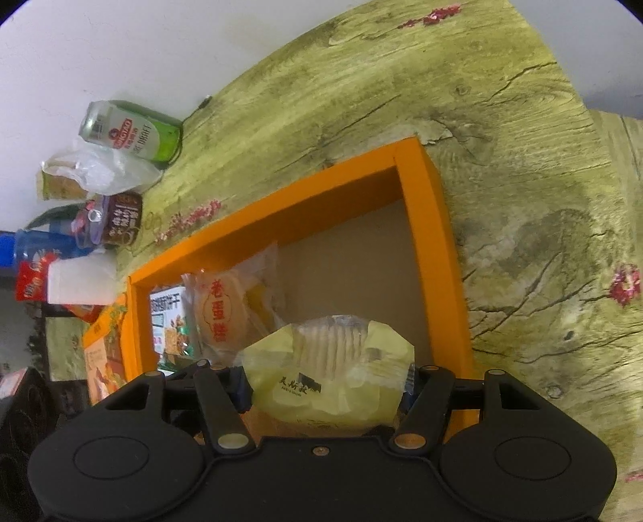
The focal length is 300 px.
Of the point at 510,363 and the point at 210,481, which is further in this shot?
the point at 510,363

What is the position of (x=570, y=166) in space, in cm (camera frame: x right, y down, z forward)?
(16.1, -7.6, 13.6)

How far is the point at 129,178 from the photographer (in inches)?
14.88

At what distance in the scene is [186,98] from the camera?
1.159 ft

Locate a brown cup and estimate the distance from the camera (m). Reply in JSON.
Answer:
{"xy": [121, 221], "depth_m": 0.430}

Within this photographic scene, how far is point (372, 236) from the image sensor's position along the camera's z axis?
0.699 feet

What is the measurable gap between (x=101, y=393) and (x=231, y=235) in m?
0.580

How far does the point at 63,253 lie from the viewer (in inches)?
19.95

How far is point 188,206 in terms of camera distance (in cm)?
36.3

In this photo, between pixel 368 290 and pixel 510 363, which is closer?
pixel 510 363

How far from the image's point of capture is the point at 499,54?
0.156 meters

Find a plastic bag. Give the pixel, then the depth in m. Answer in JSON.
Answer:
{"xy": [101, 169], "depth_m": 0.344}

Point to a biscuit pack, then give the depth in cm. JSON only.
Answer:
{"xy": [169, 321], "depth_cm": 30.4}

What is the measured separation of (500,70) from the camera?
0.519 ft

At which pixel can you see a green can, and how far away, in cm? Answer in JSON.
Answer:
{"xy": [129, 129], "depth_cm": 32.3}

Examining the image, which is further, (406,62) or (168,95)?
(168,95)

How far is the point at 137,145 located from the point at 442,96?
401 millimetres

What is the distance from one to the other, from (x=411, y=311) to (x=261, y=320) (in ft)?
0.383

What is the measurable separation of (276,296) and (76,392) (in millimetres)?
1413

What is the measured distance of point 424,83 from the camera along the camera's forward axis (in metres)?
0.194

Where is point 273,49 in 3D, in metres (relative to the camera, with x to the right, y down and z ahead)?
(-0.062, -0.295, 0.296)

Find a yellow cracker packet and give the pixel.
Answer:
[334,378]
